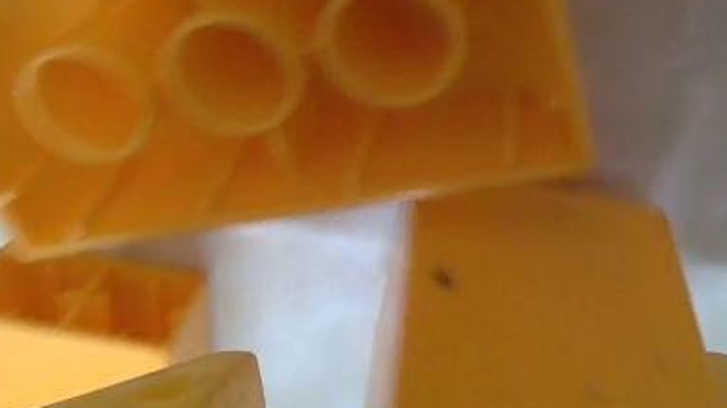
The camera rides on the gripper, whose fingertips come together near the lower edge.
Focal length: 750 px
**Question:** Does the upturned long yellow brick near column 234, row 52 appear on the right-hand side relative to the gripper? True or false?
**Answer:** false

